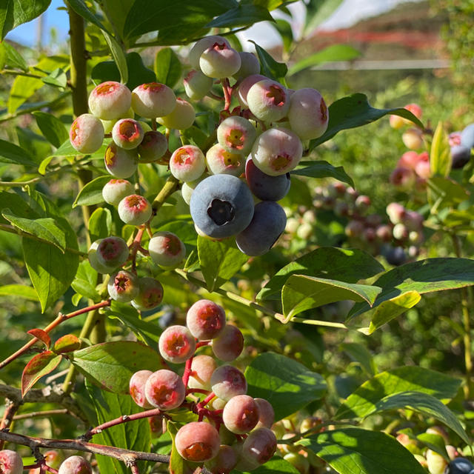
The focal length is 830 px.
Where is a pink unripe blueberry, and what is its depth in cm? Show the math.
Location: (308, 113)
Opposite edges: (304, 87), (311, 138)
Apparent span = √((311 − 304)² + (138 − 87)²) = 51 px
Physical span ≈ 1.3 cm
Depth = focal length × physical span / apparent span = 830 × 1.3 / 51 = 21.2 cm
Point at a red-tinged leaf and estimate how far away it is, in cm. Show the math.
Location: (38, 369)
Opposite edges: (21, 386), (54, 353)
Apparent span = √((54 − 21)² + (386 − 353)²) = 47 px
Physical span ≈ 1.2 cm
Depth = focal length × physical span / apparent span = 830 × 1.2 / 47 = 21.2 cm
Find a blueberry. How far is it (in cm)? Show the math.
Location: (221, 206)
Opposite edges: (198, 228), (244, 183)
Apparent span = √((244 − 198)² + (228 − 183)²) = 64 px
Physical span ≈ 1.6 cm
Depth = focal length × physical span / apparent span = 830 × 1.6 / 64 = 20.8 cm
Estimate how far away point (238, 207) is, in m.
0.203
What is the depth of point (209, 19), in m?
0.239
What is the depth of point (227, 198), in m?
0.202
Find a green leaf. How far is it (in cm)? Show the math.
Location: (396, 385)
Opposite edges: (335, 413), (458, 379)
Apparent span = √((458 − 335)² + (413 − 379)²) = 128 px
Physical span ≈ 4.1 cm
Depth = focal length × physical span / apparent span = 830 × 4.1 / 128 = 26.6 cm
